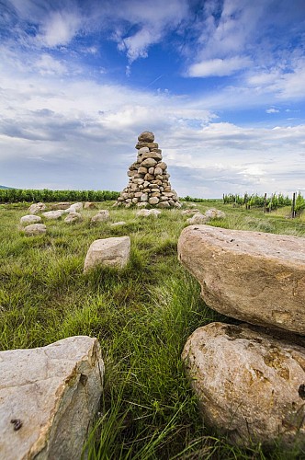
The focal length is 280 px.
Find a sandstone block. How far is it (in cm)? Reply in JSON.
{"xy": [107, 253], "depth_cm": 355.3}
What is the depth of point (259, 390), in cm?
212.7
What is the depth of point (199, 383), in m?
2.21
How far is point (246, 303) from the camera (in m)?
2.28
